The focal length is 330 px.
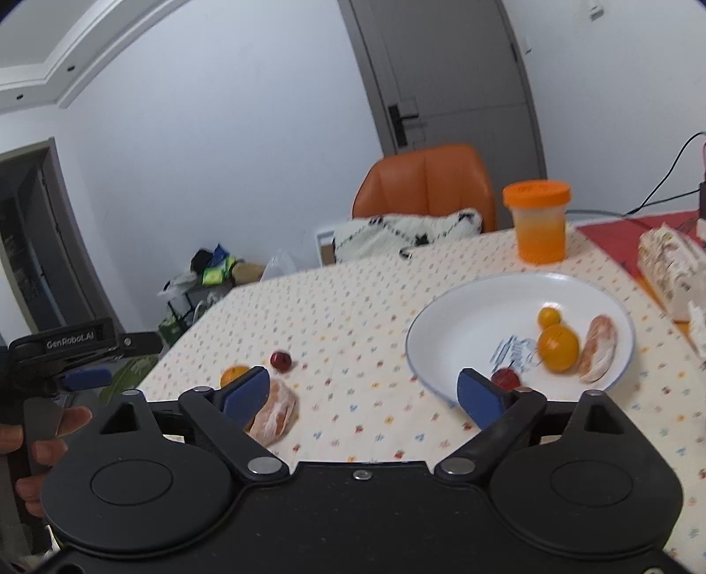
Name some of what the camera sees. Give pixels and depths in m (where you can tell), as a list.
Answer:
- citrus segment (598,348): 0.204 m
- red fruit (505,378)
- peeled citrus (275,411): 0.279 m
- orange-lidded jar (537,221): 0.395 m
- tissue pack (671,265)
- white plate (446,327): 0.323 m

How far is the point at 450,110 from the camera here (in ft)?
4.89

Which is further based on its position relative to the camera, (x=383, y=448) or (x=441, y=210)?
(x=441, y=210)

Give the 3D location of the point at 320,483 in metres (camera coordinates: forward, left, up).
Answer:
(0.053, 0.008, -0.035)

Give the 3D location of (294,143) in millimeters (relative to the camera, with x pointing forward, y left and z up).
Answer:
(1664, 373, 820)

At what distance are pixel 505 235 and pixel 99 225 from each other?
2.84m

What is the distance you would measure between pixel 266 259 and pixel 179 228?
67.7cm

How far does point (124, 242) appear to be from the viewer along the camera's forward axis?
6.725ft

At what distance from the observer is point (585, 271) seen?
364 mm

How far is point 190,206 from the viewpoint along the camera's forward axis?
74.00 inches

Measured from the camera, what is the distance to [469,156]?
87.5 cm

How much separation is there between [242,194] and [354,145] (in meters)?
0.73

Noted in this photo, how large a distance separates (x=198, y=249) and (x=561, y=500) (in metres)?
2.29

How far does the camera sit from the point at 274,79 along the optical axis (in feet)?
4.94

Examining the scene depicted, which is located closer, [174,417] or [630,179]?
[174,417]

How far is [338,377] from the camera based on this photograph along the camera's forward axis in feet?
1.08

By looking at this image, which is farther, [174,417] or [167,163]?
[167,163]

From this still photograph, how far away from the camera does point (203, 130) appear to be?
1.66m
